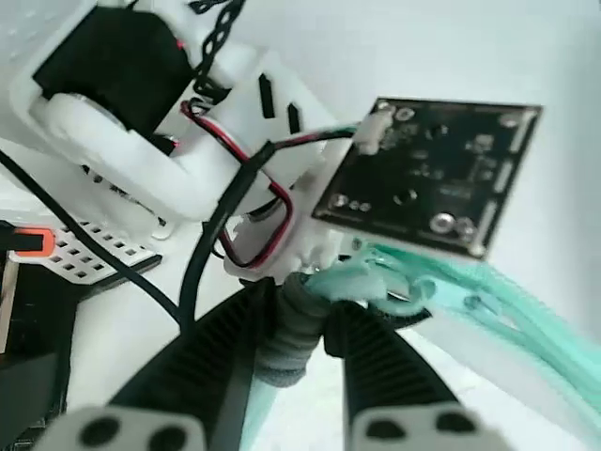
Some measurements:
Prompt: Between point [290, 403] and point [587, 22], which is at greater depth?
Response: point [587, 22]

Prompt: For this photo, is point [60, 339] or point [407, 14] closer to the camera?
Response: point [60, 339]

Prompt: Which is further off, point [52, 381] or point [516, 259]?
Response: point [516, 259]

Prompt: Could you work out the distance between point [60, 339] and point [172, 364]?
Response: 0.294 meters

Prompt: Estimate the distance between the camera and point [172, 364].
Response: 0.093 meters

